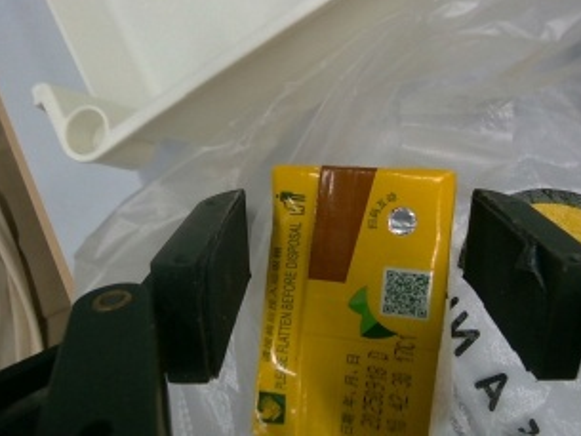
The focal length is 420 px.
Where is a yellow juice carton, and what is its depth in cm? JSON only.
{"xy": [357, 290], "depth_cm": 8.8}
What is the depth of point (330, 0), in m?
0.121
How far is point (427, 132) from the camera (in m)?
0.189
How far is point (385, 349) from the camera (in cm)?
8.7
